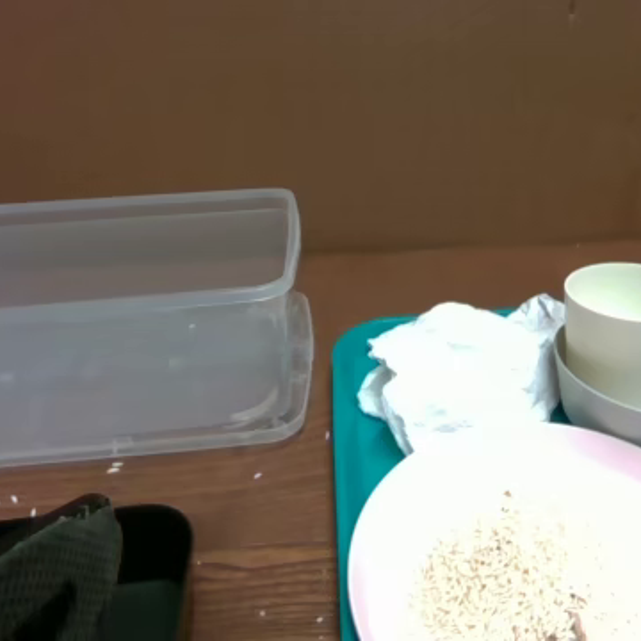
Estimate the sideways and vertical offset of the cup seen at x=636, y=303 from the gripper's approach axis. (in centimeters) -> Right 14.6 cm and down 7.4 cm.
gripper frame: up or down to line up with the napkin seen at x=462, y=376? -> Down.
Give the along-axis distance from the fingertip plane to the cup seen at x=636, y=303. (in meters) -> 0.254 m.
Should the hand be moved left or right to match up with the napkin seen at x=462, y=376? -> Right.
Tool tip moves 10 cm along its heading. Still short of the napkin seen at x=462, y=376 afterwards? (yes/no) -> Yes.
